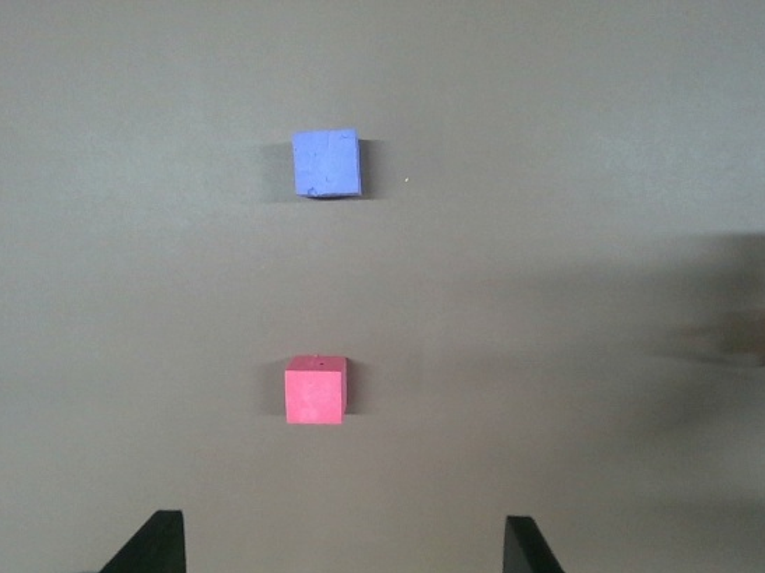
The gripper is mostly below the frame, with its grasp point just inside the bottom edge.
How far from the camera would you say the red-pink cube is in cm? The camera is separated from the red-pink cube by 57.3 cm.
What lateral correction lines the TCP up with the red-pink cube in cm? Compared with the fingertips, the red-pink cube sits off to the side by 5.6 cm left.
